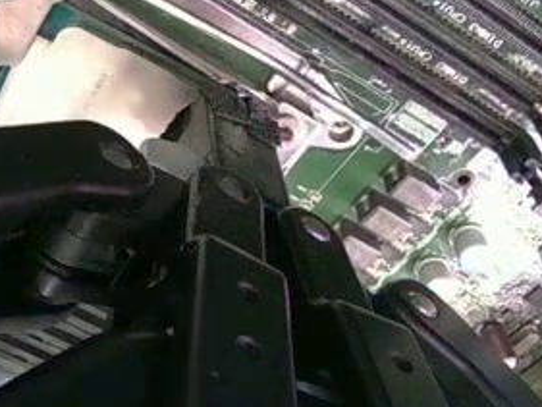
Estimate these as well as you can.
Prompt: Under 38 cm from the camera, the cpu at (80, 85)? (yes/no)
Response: yes

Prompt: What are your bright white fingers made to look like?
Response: My fingers are black, not white.

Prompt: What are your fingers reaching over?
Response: A green circuit board

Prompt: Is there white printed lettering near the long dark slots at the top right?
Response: Yes, there is white lettering beside the slots.

